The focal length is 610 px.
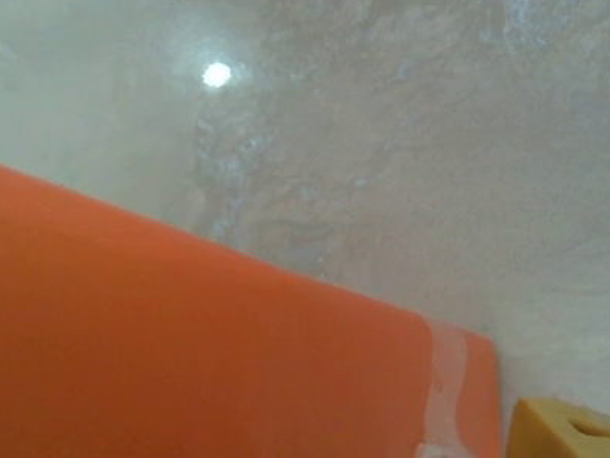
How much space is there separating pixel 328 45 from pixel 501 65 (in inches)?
3.29

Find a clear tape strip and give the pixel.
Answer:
(444, 435)

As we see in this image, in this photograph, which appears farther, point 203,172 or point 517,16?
point 203,172

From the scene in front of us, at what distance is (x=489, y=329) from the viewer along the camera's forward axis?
0.714 ft

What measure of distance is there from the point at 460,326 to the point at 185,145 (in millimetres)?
168

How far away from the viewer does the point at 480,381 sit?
0.202m

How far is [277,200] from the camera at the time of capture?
27.5 centimetres

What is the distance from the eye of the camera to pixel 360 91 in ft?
0.881

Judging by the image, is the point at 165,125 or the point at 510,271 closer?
the point at 510,271

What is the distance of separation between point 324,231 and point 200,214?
0.228ft

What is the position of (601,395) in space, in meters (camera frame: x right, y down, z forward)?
(0.096, 0.054, 0.196)

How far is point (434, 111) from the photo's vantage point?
0.249 m

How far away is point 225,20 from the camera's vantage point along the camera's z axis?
321 millimetres

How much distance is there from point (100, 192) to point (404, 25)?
0.607ft

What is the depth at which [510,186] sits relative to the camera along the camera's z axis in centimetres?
22.6

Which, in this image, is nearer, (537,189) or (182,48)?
(537,189)

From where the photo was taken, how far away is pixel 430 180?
0.242 metres

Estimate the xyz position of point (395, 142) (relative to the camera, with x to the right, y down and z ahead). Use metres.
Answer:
(0.038, -0.037, 0.254)
